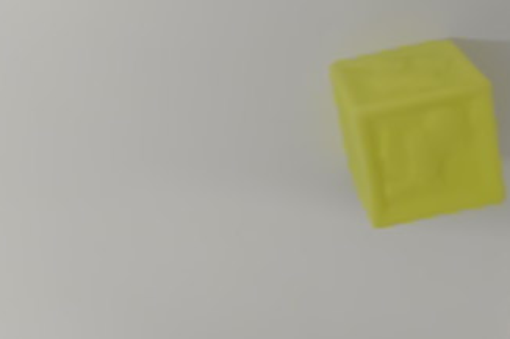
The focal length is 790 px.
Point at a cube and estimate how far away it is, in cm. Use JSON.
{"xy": [416, 111], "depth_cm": 31.3}
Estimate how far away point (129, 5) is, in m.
0.348
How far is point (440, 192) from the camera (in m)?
0.326
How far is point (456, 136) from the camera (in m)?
0.318
